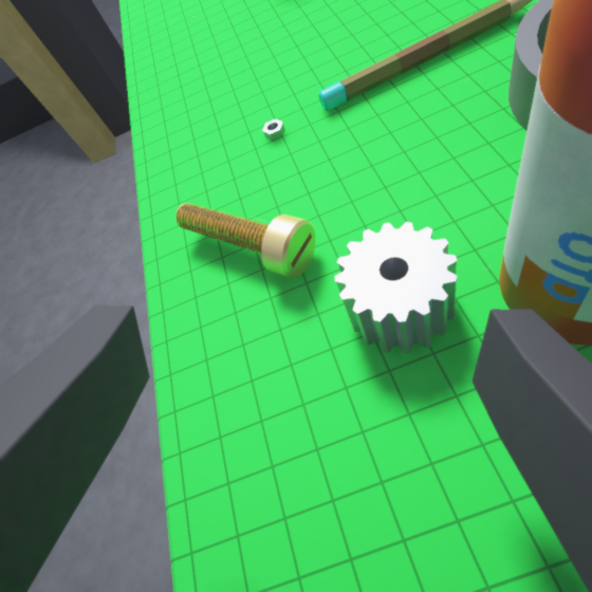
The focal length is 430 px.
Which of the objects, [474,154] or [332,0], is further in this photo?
[332,0]

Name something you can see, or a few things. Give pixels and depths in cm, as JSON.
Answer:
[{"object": "pencil", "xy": [420, 52], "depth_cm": 21.1}, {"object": "nut", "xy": [274, 130], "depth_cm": 21.6}, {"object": "gear", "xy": [402, 297], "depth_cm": 12.7}, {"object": "bolt", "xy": [279, 242], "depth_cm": 15.4}]

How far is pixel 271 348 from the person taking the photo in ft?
0.518

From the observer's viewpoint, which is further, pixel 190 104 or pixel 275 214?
pixel 190 104

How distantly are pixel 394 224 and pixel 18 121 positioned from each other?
9.043 feet

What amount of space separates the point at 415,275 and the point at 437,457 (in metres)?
0.053

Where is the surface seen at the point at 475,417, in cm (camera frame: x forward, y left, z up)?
(12.6, -5.3, -3.6)

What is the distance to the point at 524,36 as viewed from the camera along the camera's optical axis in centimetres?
17.0

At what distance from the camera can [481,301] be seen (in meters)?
0.144

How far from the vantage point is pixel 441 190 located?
173mm

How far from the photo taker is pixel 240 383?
0.505ft

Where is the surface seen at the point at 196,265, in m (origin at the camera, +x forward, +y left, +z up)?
(0.190, 0.044, 0.013)

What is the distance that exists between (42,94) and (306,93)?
74.52 inches

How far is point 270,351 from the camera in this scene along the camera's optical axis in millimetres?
157

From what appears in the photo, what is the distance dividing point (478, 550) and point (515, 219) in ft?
0.284

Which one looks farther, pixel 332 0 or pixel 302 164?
pixel 332 0

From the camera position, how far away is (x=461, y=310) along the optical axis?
14.4 cm

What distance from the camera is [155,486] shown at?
109.1cm
